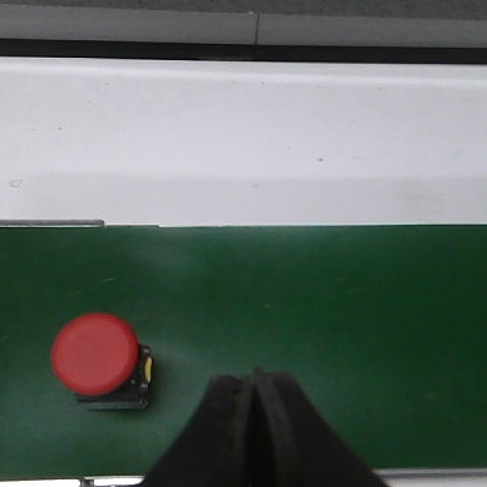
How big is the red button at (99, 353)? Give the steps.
Actual size: about 4.2 cm
Edge pixels: (52, 353), (138, 353)
Size in the image = 138 - 52 = 86 px
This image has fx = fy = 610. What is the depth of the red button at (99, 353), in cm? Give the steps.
Distance from the camera = focal length * actual size / size in the image = 610 * 4.2 / 86 = 29.8 cm
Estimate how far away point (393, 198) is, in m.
0.467
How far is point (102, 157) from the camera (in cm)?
47.1
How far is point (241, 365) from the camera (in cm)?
35.0
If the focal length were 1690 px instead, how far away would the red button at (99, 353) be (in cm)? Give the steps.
Distance from the camera = focal length * actual size / size in the image = 1690 * 4.2 / 86 = 82.5 cm
